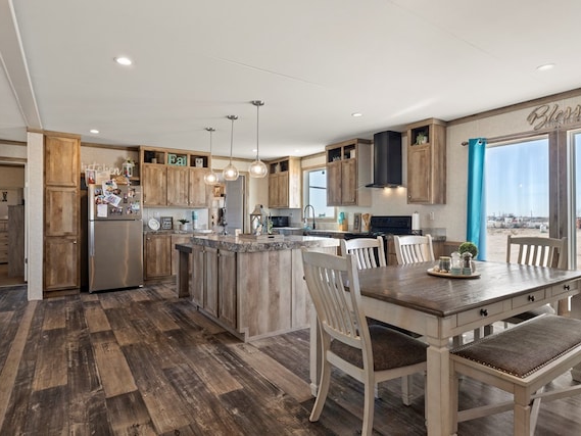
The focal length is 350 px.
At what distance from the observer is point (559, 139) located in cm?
371

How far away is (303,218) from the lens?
7432mm

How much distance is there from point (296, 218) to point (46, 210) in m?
4.50

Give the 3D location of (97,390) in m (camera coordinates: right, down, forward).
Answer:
(-1.31, 1.18, 2.39)

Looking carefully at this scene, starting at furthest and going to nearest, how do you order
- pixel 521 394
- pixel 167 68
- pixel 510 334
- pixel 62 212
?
pixel 62 212, pixel 167 68, pixel 510 334, pixel 521 394

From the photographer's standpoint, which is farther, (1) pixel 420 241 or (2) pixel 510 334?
(1) pixel 420 241

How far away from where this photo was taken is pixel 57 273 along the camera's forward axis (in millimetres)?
5237

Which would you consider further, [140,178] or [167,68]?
[140,178]

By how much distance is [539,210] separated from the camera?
3958 millimetres

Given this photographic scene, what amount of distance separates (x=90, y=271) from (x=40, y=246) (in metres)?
0.74

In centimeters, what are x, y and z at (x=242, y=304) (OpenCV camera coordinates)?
(-45, 81, 327)

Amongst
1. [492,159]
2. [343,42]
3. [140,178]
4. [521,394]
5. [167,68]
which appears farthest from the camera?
[140,178]

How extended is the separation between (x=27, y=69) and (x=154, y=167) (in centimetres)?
335

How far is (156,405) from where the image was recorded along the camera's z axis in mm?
2203

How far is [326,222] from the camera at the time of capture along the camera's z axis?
7022 millimetres

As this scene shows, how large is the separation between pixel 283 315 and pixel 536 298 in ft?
7.12

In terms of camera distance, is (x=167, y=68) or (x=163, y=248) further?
(x=163, y=248)

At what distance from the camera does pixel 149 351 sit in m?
3.06

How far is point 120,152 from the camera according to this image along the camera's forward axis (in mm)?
6398

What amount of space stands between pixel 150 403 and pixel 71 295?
385 cm

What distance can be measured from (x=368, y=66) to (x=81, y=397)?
130 inches

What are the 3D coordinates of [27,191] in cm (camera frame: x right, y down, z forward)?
(-386, -39, 515)

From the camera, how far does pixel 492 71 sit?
3110 mm
